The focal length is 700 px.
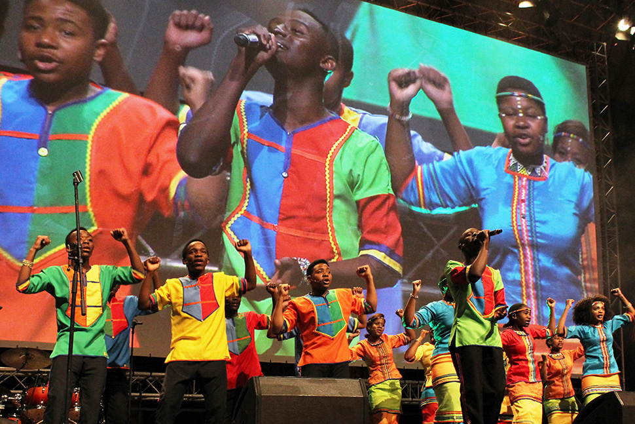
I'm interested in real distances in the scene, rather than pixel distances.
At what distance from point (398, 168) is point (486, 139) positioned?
148 cm

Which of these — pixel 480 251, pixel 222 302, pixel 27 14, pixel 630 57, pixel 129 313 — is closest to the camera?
pixel 480 251

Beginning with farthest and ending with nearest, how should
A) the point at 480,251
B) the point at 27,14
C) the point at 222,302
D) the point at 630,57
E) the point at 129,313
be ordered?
the point at 630,57 > the point at 27,14 > the point at 129,313 > the point at 222,302 > the point at 480,251

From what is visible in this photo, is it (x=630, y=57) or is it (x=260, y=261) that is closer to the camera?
(x=260, y=261)

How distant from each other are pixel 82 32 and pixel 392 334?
4489 mm

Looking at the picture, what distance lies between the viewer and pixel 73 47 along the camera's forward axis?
23.2 feet

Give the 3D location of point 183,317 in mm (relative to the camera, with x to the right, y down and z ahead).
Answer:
(-864, 680, 4520)

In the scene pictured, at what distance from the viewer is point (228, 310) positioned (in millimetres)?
5551

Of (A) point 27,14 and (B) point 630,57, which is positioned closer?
(A) point 27,14

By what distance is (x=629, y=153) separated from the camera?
1020 centimetres

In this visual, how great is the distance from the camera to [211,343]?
14.6 feet

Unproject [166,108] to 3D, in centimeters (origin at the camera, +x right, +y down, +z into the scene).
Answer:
(-158, -108, 732)

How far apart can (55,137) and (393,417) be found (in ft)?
13.7

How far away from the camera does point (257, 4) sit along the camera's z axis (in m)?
8.06

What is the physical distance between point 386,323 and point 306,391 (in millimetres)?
3959

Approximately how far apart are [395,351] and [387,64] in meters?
3.50

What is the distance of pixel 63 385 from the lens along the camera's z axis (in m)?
4.29

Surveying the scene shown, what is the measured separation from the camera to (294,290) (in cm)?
736

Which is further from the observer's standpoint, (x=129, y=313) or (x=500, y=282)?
(x=129, y=313)

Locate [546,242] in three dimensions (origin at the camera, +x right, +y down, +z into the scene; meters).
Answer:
(2.92, 0.38, 8.91)

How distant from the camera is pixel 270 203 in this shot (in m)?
7.52

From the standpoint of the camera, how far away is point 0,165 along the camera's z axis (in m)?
6.55

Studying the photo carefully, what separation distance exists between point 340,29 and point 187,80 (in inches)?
83.1
